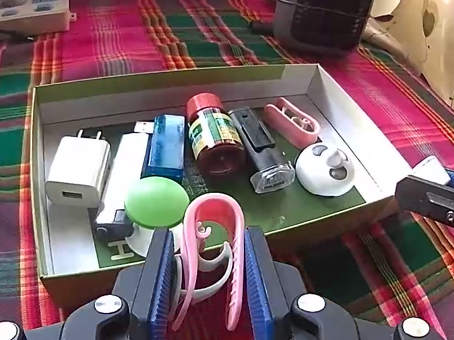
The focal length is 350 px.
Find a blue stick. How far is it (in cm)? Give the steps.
Position in the image: (165, 146)
Edges: (149, 145), (183, 150)
Span in pixels = √((183 - 149)² + (150 - 145)²) = 34 px
True span ≈ 2.2 cm
Depth = focal length · true span / span in pixels = 350 · 2.2 / 34 = 22.6 cm
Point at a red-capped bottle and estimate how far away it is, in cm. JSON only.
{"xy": [214, 133], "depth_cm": 21.8}
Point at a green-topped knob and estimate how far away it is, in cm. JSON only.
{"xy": [157, 203], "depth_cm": 17.1}
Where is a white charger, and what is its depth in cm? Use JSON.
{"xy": [77, 171], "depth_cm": 19.0}
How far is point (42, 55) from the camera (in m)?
0.316
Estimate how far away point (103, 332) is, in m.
0.069
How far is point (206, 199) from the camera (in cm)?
12.3
